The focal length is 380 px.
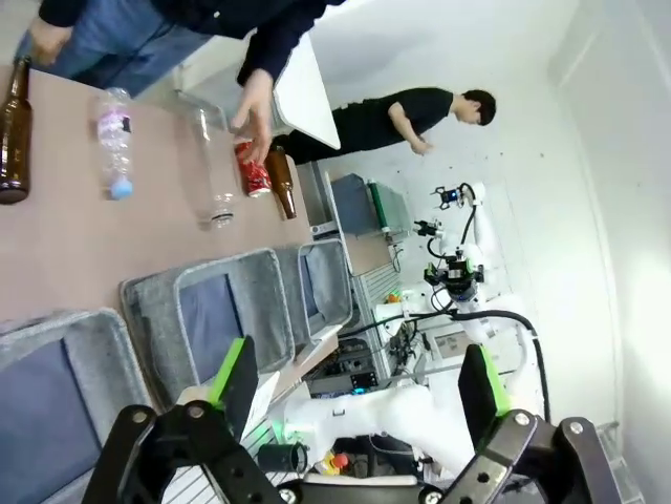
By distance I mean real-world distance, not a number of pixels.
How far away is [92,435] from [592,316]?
3.132 meters

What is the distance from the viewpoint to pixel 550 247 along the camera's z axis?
2576 millimetres

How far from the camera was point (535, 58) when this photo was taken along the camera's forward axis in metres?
2.259

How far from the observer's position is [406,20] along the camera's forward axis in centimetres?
187.4

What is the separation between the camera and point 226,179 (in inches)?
31.15

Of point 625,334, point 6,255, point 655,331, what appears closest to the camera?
point 6,255

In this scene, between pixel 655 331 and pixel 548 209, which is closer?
pixel 655 331

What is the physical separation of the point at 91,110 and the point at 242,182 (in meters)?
0.415

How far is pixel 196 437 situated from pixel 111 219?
502mm

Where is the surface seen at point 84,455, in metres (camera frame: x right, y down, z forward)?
(-0.304, 0.239, 0.344)

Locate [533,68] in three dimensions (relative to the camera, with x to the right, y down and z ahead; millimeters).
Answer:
(1511, -1443, 2392)

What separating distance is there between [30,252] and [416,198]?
2.739 meters

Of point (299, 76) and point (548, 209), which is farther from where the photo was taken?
point (548, 209)

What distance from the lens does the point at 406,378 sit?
2.111 metres

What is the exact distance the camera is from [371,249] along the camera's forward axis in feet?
7.427

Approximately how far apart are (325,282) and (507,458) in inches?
38.24

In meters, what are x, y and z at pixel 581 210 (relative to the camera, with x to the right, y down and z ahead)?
(1.874, -0.359, 2.474)

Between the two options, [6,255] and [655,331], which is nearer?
[6,255]

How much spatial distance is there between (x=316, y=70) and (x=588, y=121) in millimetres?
1986

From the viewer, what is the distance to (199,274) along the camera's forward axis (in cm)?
60.4

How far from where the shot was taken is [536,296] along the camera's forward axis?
2.631 meters

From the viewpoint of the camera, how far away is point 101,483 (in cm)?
7.0

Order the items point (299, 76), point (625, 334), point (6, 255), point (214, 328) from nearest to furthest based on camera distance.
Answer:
point (6, 255) < point (214, 328) < point (299, 76) < point (625, 334)
